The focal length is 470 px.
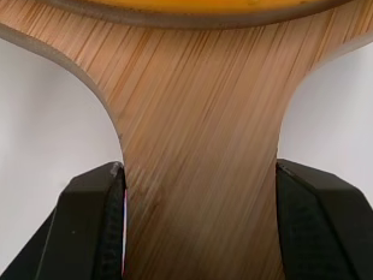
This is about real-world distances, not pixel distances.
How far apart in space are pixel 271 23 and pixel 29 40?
55 mm

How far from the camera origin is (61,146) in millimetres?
184

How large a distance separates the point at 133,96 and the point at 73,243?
4.1cm

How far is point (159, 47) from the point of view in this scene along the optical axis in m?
0.103

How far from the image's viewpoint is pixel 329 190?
3.10 inches

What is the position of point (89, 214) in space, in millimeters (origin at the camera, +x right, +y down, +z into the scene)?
(-15, 12, 73)

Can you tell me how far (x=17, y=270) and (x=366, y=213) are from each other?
5.3 cm

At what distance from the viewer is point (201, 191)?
0.315ft

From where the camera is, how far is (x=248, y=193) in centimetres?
9.7

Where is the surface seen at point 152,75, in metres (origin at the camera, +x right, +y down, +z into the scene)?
(-0.008, -0.014, 0.102)

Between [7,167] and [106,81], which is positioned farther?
[7,167]

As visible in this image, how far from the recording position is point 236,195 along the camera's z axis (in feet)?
0.316

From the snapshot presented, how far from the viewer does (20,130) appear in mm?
183

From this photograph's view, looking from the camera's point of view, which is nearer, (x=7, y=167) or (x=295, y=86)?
(x=295, y=86)

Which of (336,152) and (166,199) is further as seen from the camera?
(336,152)

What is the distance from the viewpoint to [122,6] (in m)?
0.090

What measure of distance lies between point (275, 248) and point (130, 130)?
1.48 inches

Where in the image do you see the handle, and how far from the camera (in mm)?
(198, 116), 100 mm
